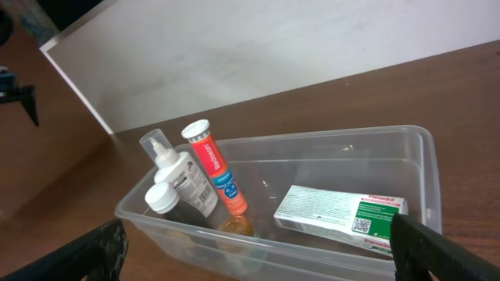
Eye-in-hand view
Question: Which is closer to your fingertips, the white cap or the orange tube?
Answer: white cap

Question: Right or left: which way to slide the gripper toward the white spray bottle?
Answer: left

Question: how far ahead of the gripper tips is the white spray bottle along its axis
Give it in cm. No need to be exact. Just the number.
Answer: 21

Question: tool tip to the white-and-green box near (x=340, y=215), distance please
Give it in cm. No need to be exact. Just the number.
Answer: 18

